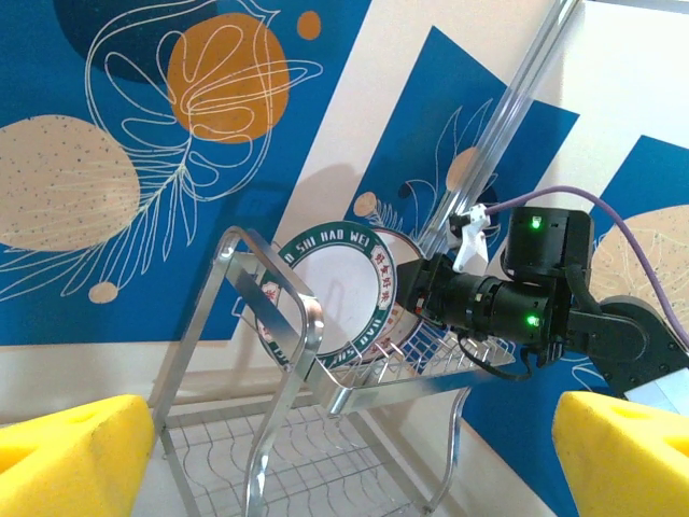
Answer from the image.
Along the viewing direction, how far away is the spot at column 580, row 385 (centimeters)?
around 71.7 cm
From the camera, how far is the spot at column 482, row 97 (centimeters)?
around 80.6 cm
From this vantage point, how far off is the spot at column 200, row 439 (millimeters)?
around 651 mm
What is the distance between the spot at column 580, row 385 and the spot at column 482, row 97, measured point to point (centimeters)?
around 54.9 cm
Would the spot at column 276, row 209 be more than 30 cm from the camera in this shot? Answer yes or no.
yes
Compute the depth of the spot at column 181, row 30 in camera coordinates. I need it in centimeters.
around 47.2 cm
